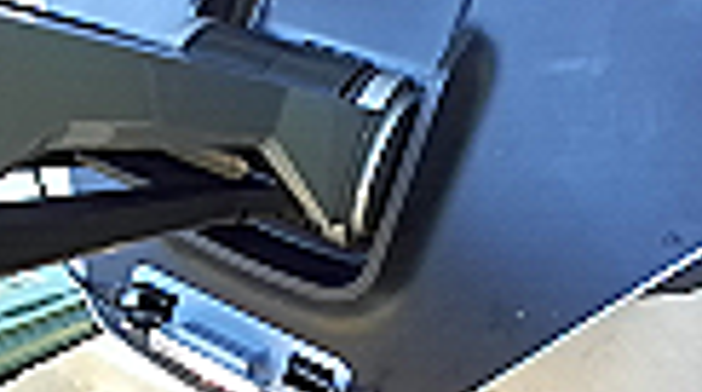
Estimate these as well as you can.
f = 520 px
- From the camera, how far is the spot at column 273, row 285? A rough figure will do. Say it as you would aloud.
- Forty-two centimetres.
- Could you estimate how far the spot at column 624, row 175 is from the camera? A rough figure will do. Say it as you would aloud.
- Thirty-five centimetres.
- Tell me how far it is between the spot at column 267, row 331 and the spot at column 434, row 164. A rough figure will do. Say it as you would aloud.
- Nineteen centimetres.
